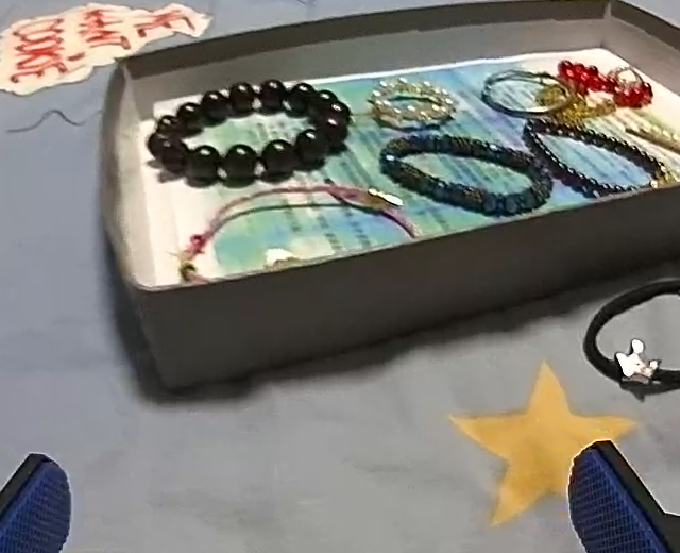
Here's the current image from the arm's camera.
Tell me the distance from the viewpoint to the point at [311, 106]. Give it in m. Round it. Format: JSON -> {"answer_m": 0.30}
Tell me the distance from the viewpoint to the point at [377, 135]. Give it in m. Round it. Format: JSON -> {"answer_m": 0.29}
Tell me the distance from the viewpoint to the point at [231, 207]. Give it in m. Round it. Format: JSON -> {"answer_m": 0.24}
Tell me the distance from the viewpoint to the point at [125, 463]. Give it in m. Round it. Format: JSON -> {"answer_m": 0.15}
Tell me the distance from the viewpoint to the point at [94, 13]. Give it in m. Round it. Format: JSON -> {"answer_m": 0.43}
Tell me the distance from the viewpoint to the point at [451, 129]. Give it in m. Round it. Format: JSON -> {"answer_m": 0.29}
